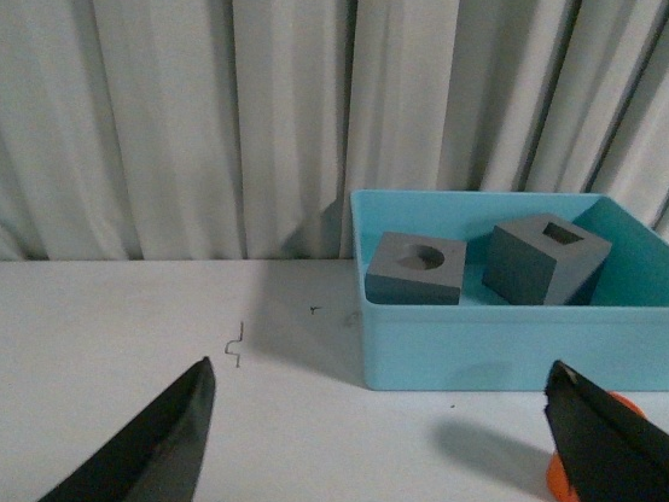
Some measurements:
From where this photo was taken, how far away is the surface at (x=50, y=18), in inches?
I'd say 18.3 in.
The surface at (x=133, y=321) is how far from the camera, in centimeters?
Around 51.9 cm.
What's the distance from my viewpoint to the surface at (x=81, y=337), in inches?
It's 19.5 in away.
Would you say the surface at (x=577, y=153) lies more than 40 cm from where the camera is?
Yep
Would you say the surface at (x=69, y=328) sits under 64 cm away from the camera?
Yep
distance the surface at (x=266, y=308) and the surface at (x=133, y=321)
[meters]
approx 0.145 m
